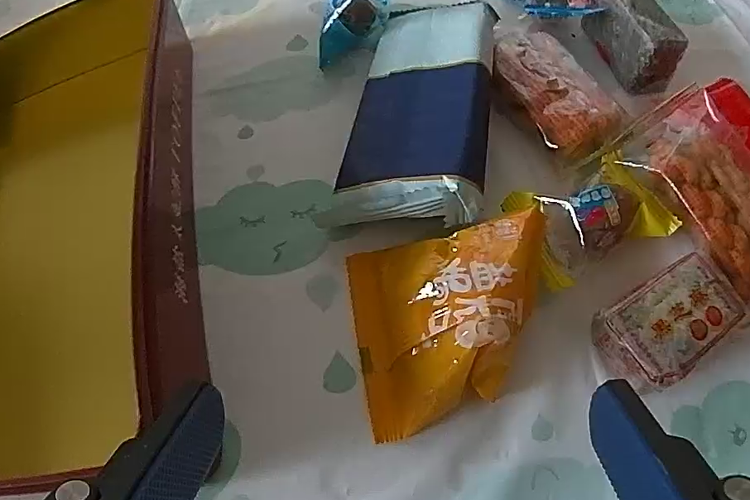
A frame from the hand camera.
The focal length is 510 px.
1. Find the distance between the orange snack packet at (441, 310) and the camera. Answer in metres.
roughly 0.149 m
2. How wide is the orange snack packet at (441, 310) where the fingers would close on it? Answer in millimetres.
roughly 60 mm
